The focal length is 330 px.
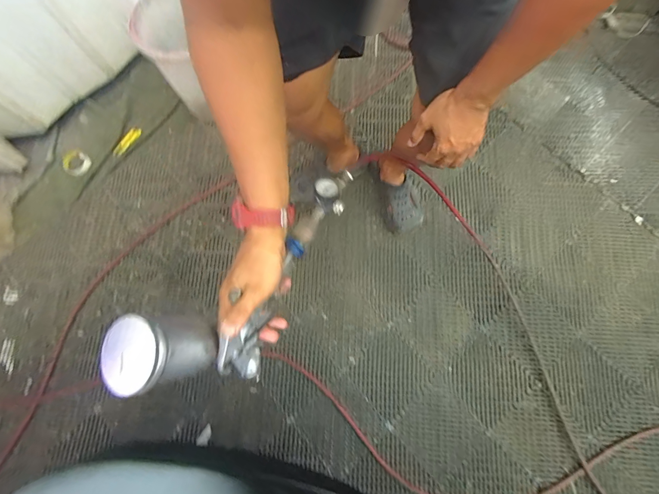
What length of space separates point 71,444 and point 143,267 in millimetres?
532

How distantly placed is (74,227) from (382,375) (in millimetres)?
1107

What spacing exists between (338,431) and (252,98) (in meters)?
0.914

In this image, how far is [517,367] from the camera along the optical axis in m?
0.971

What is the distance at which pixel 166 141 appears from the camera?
3.842ft

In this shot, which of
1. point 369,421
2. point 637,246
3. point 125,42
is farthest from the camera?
point 125,42

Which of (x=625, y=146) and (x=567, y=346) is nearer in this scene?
(x=567, y=346)

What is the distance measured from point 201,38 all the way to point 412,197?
0.828m

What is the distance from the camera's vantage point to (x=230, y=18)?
1.053ft

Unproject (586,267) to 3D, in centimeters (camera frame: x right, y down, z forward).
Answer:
(80.6, 6.6, 103.0)

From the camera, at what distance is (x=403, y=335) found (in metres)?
1.010

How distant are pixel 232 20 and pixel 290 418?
94.8 cm

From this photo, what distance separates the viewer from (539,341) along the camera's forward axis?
982 millimetres

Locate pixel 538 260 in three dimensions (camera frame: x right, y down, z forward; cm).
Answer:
(66.3, 4.2, 104.1)

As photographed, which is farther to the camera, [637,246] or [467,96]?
[637,246]

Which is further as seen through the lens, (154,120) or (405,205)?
(154,120)

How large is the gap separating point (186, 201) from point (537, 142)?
4.035ft

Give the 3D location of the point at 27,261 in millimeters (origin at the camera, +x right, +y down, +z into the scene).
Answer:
(-1002, 48, 1088)

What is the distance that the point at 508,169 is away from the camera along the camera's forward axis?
112.5cm

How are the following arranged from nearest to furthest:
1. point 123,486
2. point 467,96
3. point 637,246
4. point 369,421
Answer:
point 123,486 < point 467,96 < point 369,421 < point 637,246

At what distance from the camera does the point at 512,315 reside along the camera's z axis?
3.286 feet

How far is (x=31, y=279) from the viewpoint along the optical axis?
106.4 centimetres

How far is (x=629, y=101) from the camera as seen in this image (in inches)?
45.42
